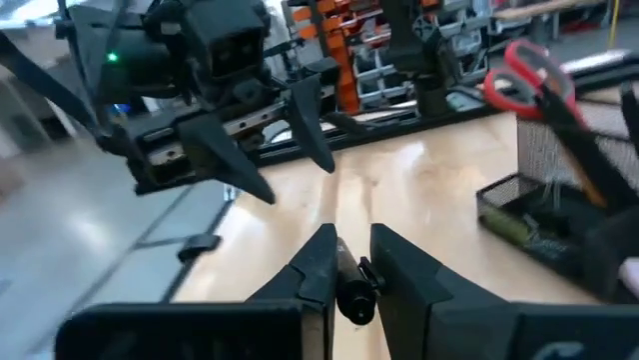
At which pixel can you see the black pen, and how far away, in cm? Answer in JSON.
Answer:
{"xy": [351, 296], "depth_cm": 8.0}

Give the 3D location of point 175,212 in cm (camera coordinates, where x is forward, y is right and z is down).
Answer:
(272.1, -123.0, 26.5)

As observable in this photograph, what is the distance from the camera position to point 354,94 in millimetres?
2266

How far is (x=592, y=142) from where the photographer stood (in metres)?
0.237

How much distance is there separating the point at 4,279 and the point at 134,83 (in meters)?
3.332

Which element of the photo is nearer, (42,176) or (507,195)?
(507,195)

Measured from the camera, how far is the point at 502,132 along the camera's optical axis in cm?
48.0

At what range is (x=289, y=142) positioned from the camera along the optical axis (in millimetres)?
659

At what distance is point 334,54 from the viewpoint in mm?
2215

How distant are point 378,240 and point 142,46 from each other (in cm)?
26.7

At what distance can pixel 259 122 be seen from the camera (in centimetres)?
27.6

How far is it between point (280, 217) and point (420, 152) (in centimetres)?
23.7

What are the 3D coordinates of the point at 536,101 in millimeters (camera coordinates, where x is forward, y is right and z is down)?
(270, 183, -67)

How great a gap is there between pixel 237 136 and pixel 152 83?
0.085m

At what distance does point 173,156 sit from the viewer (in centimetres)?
24.0

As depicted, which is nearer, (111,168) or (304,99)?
(304,99)

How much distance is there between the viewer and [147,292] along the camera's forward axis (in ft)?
6.036

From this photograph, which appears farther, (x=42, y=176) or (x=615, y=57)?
(x=42, y=176)
